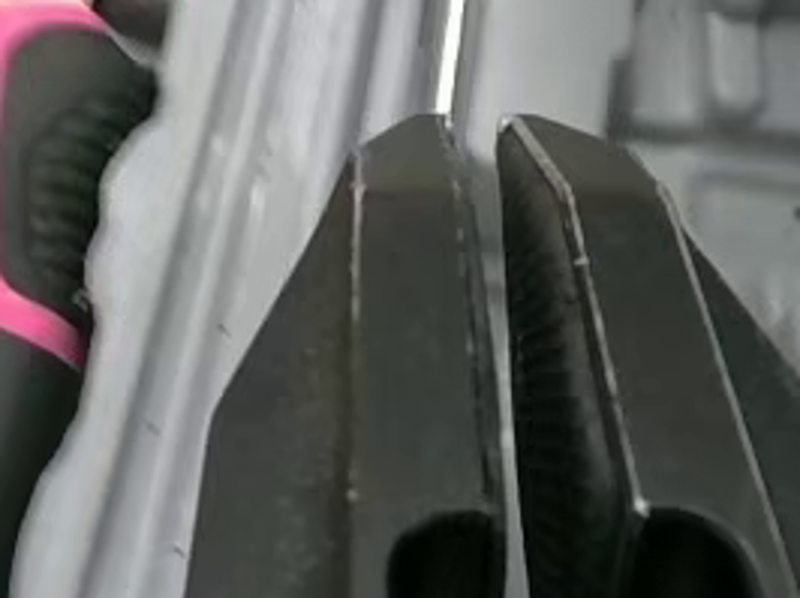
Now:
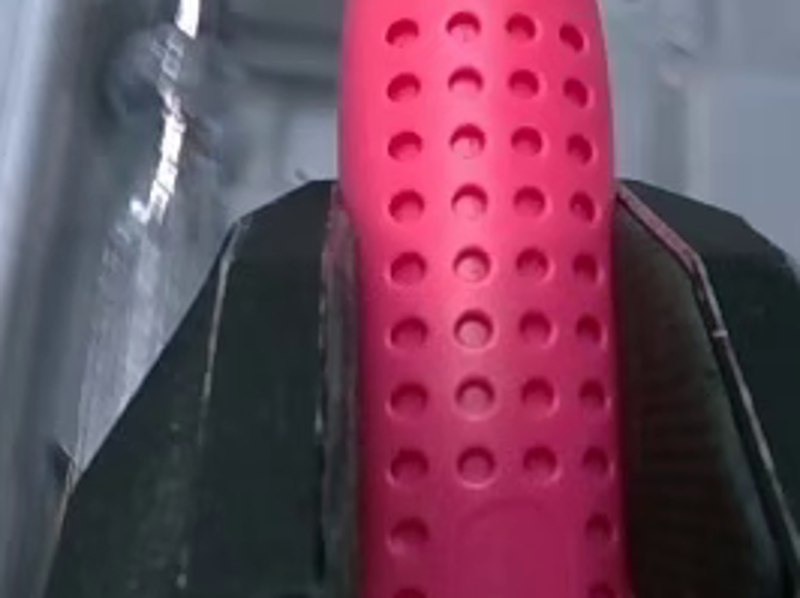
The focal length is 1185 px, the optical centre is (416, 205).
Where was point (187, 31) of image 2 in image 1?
hidden
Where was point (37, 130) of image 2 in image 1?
hidden
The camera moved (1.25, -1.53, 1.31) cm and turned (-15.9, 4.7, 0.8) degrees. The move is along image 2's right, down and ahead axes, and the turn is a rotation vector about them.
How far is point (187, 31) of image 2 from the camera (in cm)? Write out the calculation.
Match in image 1: hidden, so can't triangulate
Depth by eye ≈ 11.5 cm
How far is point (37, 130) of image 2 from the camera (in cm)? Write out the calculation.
Match in image 1: hidden, so can't triangulate
Depth by eye ≈ 10.1 cm
